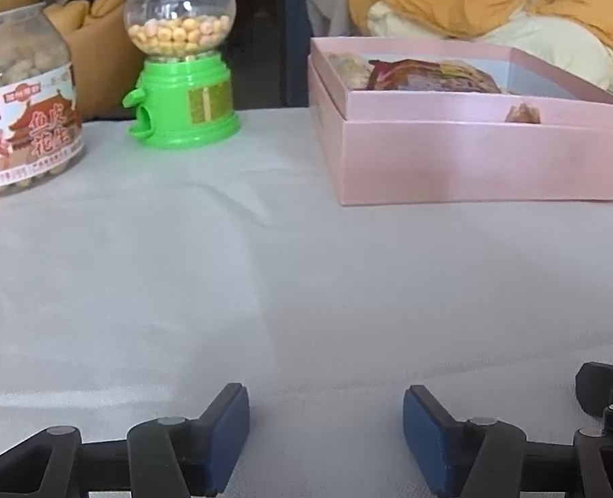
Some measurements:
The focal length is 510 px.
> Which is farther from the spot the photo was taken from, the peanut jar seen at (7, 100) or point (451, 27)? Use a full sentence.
Between the peanut jar seen at (7, 100) and point (451, 27), the more distant from the lens is point (451, 27).
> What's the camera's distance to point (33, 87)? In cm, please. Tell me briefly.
The image puts point (33, 87) at a depth of 29.9 centimeters.
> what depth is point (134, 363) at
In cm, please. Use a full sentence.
Seen from the camera, point (134, 363) lies at a depth of 18.1 centimeters.
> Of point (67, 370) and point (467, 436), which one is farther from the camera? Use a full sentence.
Between point (467, 436) and point (67, 370), the object deeper in the scene is point (67, 370).
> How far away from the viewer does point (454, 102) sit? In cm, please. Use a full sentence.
From the viewpoint of this photo, point (454, 102) is 25.9 centimeters away.
